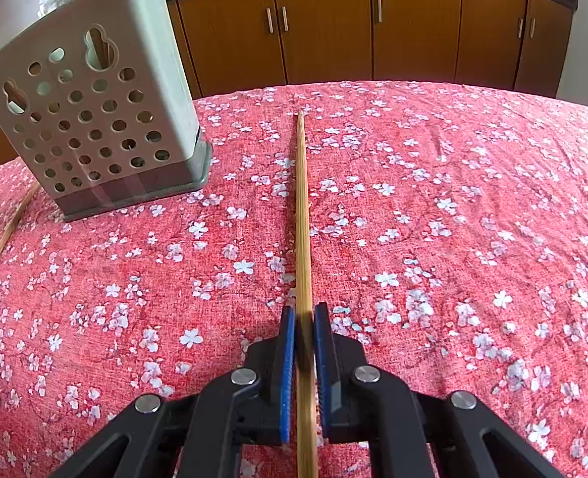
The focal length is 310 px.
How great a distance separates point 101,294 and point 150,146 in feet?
0.30

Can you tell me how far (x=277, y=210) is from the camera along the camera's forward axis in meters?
0.18

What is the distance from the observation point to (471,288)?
130mm

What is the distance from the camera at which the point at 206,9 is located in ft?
3.10

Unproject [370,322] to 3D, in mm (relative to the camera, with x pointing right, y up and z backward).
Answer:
(33, -36, -128)

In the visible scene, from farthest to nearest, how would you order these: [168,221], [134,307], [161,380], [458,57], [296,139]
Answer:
[458,57] → [296,139] → [168,221] → [134,307] → [161,380]

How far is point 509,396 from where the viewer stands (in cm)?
9.4

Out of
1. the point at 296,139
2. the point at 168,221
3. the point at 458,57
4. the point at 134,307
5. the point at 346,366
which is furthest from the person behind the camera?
the point at 458,57

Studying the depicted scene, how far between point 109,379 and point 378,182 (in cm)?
18.6

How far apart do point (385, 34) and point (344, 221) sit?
1285 millimetres

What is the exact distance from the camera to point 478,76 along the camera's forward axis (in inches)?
46.60

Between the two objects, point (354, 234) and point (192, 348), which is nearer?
point (192, 348)

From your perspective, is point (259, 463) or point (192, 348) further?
point (192, 348)

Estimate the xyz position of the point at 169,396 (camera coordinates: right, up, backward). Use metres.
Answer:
(-0.054, -0.068, -0.114)

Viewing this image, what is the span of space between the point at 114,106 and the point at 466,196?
0.710ft

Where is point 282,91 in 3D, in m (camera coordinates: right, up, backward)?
(-0.012, 0.145, -0.284)

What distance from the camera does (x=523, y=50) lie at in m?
1.02

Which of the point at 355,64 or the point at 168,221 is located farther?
the point at 355,64

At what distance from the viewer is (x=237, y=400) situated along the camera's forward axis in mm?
66

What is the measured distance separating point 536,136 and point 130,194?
34.2 centimetres

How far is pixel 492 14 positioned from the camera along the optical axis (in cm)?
91.3

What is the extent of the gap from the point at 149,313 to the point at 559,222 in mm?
250

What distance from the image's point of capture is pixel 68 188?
18.2cm
